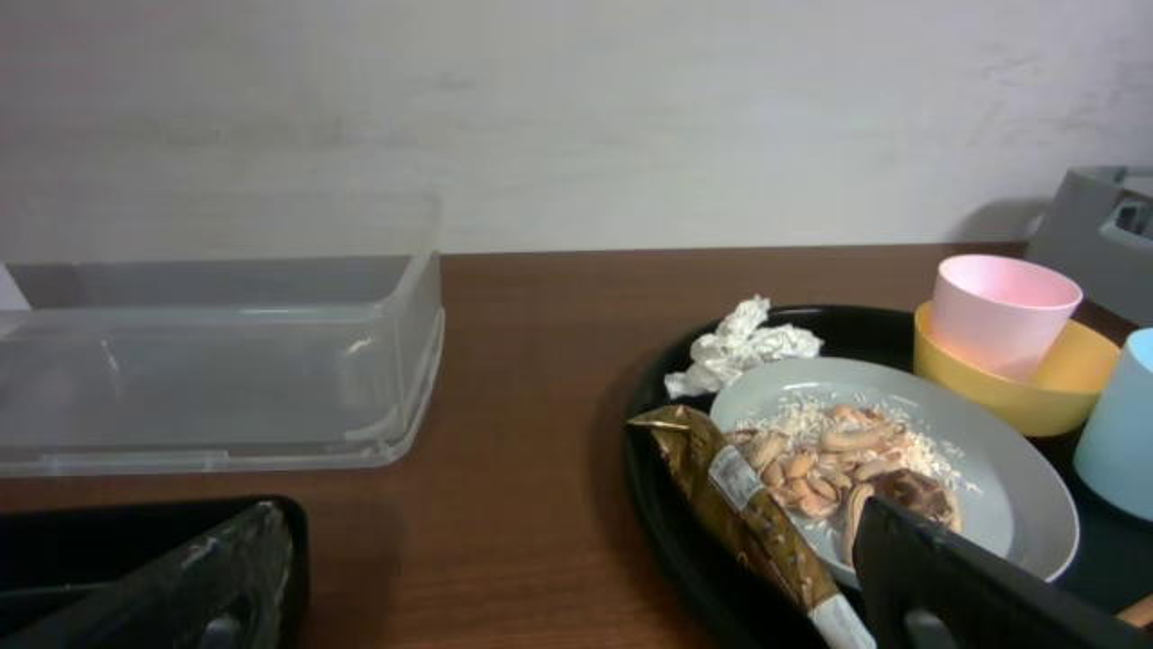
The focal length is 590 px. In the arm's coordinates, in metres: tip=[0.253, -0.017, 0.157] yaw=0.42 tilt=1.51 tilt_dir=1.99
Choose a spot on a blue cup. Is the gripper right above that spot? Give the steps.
Blue cup: pixel (1114, 449)
Spot straight below the gripper: below the image
Offset right in the image ≈ 0.290 m
Offset up in the image ≈ 0.172 m
Image right, in the arm's axes = (cos(yaw), sin(yaw)) = (cos(0.42), sin(0.42)) = (0.913, 0.408)
Image up, in the arm's axes = (-sin(yaw), cos(yaw)) = (-0.408, 0.913)
Move = offset right · image right + offset up · image up = 0.290 · (0.913, 0.408) + 0.172 · (-0.408, 0.913) = (0.195, 0.275) m
Target = tip + move = (0.253, -0.017) + (0.195, 0.275) = (0.448, 0.258) m
Distance to move = √(0.195² + 0.275²) = 0.337 m
Lined up (within 0.02 m)? 0.337 ≥ 0.02, so no
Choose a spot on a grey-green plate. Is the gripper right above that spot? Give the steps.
Grey-green plate: pixel (1018, 516)
Spot straight below the gripper: below the image
Offset right in the image ≈ 0.241 m
Offset up in the image ≈ 0.155 m
Image right, in the arm's axes = (cos(yaw), sin(yaw)) = (cos(0.42), sin(0.42)) = (0.913, 0.408)
Image up, in the arm's axes = (-sin(yaw), cos(yaw)) = (-0.408, 0.913)
Move = offset right · image right + offset up · image up = 0.241 · (0.913, 0.408) + 0.155 · (-0.408, 0.913) = (0.157, 0.240) m
Target = tip + move = (0.253, -0.017) + (0.157, 0.240) = (0.410, 0.223) m
Distance to move = √(0.157² + 0.240²) = 0.287 m
Lined up (within 0.02 m)? 0.287 ≥ 0.02, so no
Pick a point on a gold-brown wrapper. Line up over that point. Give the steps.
Gold-brown wrapper: pixel (753, 530)
Spot straight below the gripper: below the image
Offset right in the image ≈ 0.087 m
Offset up in the image ≈ 0.126 m
Image right, in the arm's axes = (cos(yaw), sin(yaw)) = (cos(0.42), sin(0.42)) = (0.913, 0.408)
Image up, in the arm's axes = (-sin(yaw), cos(yaw)) = (-0.408, 0.913)
Move = offset right · image right + offset up · image up = 0.087 · (0.913, 0.408) + 0.126 · (-0.408, 0.913) = (0.028, 0.151) m
Target = tip + move = (0.253, -0.017) + (0.028, 0.151) = (0.281, 0.134) m
Distance to move = √(0.028² + 0.151²) = 0.154 m
Lined up before the move (within 0.02 m)? 0.154 ≥ 0.02, so no
